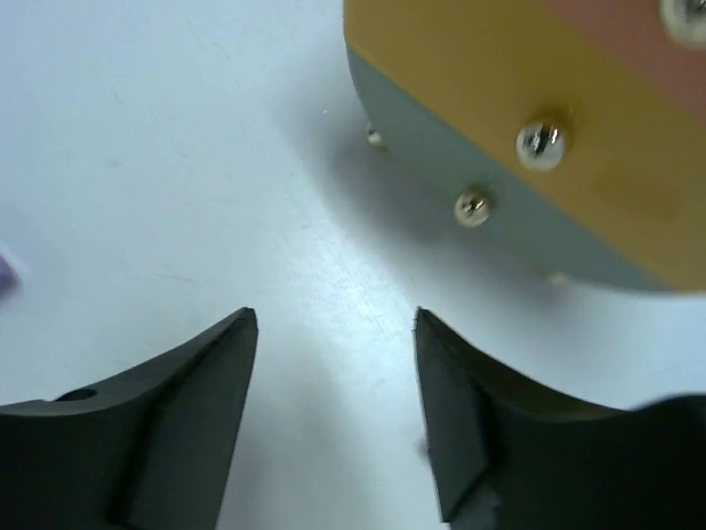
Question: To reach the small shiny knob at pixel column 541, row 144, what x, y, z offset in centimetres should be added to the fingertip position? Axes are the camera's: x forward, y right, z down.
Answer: [2.2, 8.1, -6.7]

